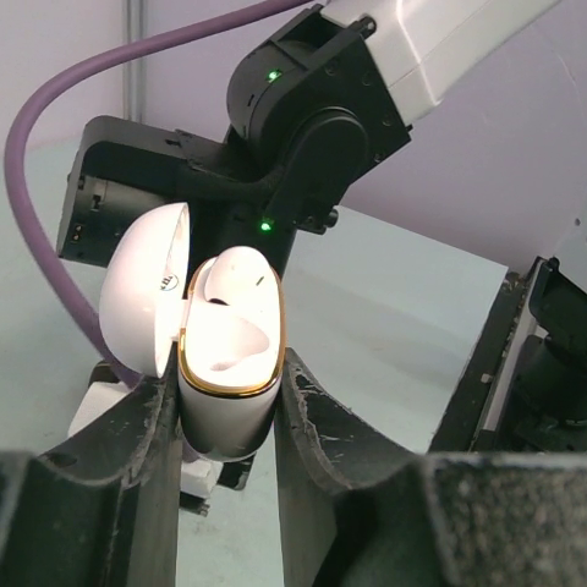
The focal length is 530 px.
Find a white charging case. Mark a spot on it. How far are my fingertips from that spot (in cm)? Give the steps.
Where the fingertips would meet: at (234, 357), depth ≈ 14.9 cm
White charging case: at (230, 336), depth ≈ 11.0 cm
Ahead = object depth − fingertip depth = 11.0 − 14.9 = -3.9 cm
Right of the fingertips ≈ 0.0 cm
Down from the fingertips ≈ -0.9 cm
Straight-line distance = √(ahead² + right² + down²) = √((-3.9)² + 0.0² + (-0.9)²) = 4.0 cm
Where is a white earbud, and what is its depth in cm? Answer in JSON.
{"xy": [241, 275], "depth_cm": 12.2}
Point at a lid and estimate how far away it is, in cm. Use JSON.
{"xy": [143, 284], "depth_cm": 10.0}
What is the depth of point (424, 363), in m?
0.52
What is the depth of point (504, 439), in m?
0.44
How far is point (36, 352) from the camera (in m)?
0.47
